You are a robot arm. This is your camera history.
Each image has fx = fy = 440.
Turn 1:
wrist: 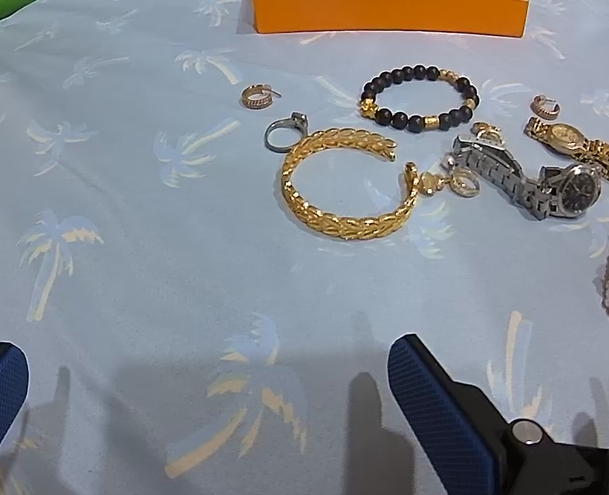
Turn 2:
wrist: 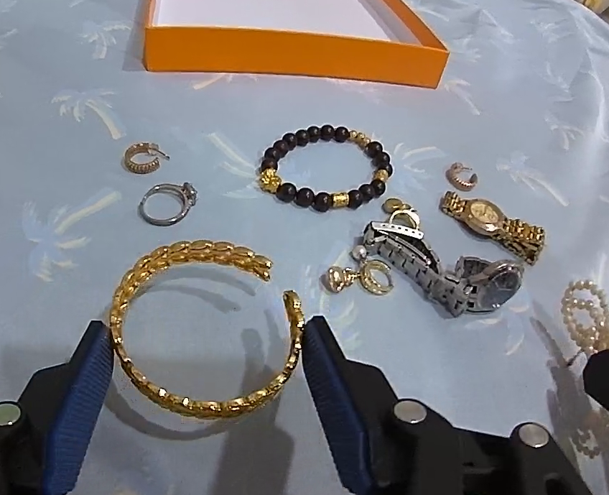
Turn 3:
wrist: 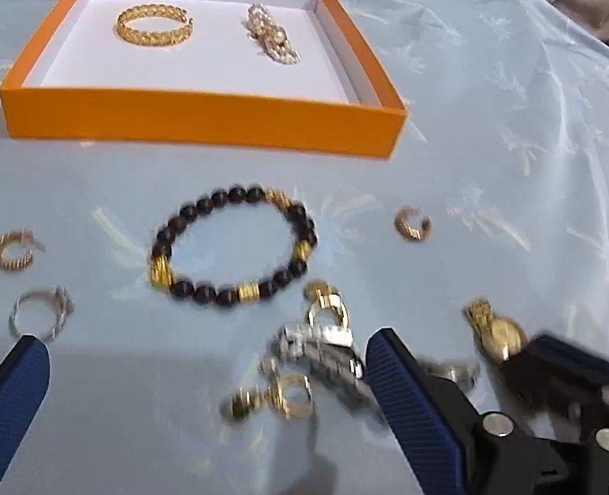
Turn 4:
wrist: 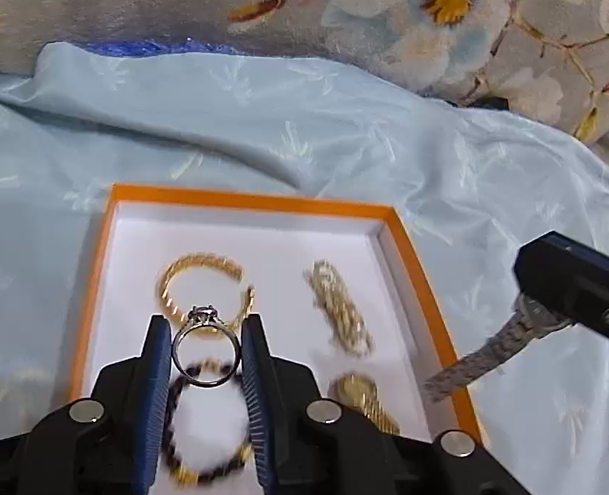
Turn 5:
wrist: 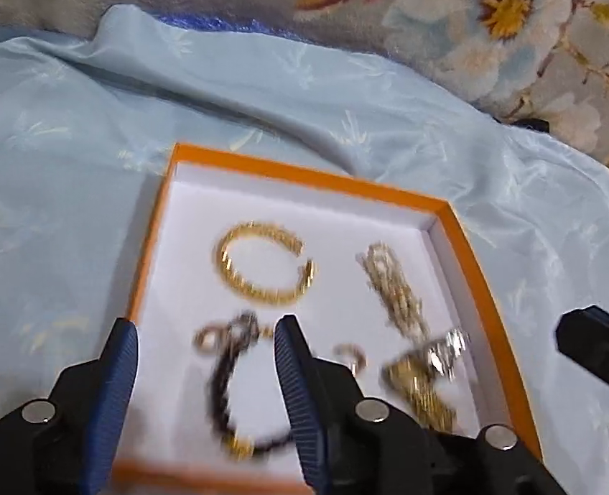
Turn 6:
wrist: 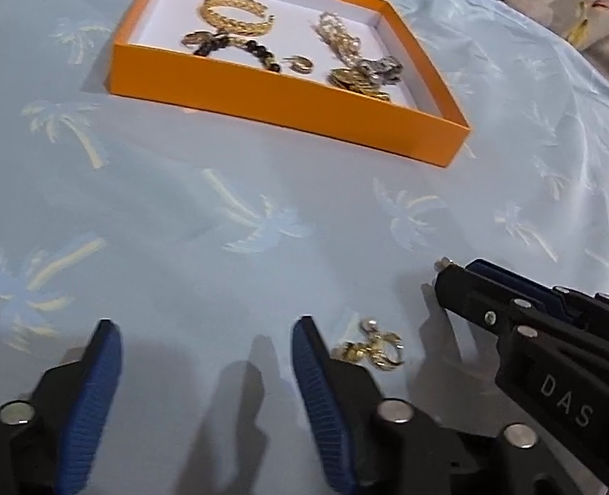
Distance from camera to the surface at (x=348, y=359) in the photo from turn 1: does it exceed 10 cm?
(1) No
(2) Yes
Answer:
(2) Yes
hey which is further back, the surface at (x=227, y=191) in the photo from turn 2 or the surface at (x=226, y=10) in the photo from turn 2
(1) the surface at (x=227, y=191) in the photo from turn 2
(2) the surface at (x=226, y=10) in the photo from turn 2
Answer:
(2) the surface at (x=226, y=10) in the photo from turn 2
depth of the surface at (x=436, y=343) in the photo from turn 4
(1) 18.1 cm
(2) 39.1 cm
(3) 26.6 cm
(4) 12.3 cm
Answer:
(3) 26.6 cm
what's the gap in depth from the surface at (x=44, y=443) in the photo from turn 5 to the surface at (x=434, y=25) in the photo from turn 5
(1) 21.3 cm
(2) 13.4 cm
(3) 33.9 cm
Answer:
(3) 33.9 cm
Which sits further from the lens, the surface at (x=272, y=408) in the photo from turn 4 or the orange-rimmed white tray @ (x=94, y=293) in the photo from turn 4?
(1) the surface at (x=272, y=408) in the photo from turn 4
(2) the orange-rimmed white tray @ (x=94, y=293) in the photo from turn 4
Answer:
(2) the orange-rimmed white tray @ (x=94, y=293) in the photo from turn 4
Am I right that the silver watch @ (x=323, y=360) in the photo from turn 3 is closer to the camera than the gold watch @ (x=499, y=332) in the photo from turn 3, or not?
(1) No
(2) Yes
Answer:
(2) Yes
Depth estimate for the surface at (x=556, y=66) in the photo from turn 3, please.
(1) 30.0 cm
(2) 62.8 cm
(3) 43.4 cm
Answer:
(3) 43.4 cm
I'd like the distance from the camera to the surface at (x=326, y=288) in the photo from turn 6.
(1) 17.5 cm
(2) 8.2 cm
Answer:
(1) 17.5 cm
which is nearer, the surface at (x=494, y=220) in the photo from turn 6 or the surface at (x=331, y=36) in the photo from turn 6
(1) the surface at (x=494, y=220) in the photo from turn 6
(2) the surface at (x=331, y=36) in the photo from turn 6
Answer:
(1) the surface at (x=494, y=220) in the photo from turn 6
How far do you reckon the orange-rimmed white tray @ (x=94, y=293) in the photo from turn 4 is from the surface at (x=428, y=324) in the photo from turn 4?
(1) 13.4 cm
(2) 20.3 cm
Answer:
(2) 20.3 cm
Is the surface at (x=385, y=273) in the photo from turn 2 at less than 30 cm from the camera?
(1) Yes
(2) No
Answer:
(1) Yes
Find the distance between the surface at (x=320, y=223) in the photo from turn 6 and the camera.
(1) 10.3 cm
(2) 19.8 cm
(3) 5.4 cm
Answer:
(2) 19.8 cm
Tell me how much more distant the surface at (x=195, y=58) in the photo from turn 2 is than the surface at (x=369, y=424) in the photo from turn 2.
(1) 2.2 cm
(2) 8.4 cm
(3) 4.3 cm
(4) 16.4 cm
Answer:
(4) 16.4 cm
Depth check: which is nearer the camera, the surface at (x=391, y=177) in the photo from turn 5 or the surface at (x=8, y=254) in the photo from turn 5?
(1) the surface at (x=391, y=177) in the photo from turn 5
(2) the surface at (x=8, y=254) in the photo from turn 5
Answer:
(2) the surface at (x=8, y=254) in the photo from turn 5
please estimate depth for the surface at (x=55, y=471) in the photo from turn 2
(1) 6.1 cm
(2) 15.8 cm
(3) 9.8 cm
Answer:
(1) 6.1 cm
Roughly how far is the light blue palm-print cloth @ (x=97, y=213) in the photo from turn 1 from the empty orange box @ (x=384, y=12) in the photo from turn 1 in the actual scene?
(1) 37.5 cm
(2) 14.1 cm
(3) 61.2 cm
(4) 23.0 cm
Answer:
(4) 23.0 cm
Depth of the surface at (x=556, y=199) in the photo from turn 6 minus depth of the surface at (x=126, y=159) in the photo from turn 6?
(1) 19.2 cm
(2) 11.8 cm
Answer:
(2) 11.8 cm
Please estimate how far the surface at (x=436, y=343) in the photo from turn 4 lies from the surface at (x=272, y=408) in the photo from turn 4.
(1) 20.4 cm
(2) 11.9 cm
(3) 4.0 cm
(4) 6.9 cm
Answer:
(1) 20.4 cm
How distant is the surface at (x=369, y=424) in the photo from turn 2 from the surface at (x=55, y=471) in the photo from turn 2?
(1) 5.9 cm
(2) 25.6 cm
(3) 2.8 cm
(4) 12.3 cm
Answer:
(1) 5.9 cm
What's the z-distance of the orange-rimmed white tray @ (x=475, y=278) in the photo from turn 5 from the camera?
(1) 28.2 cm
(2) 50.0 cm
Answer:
(1) 28.2 cm
